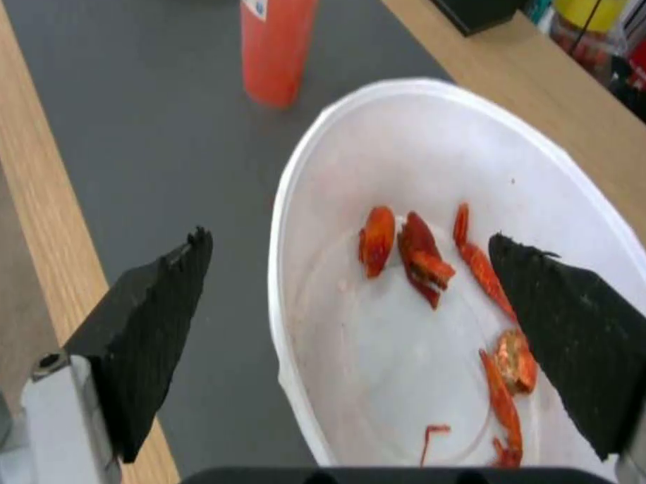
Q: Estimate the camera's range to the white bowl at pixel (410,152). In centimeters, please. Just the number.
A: 25.8
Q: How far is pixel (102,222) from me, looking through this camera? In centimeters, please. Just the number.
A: 24.5
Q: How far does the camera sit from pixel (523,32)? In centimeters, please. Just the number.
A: 51.7
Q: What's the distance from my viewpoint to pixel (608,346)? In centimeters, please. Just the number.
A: 7.7
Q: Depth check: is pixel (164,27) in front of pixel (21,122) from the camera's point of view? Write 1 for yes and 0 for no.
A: 0
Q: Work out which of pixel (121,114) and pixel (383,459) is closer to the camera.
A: pixel (383,459)
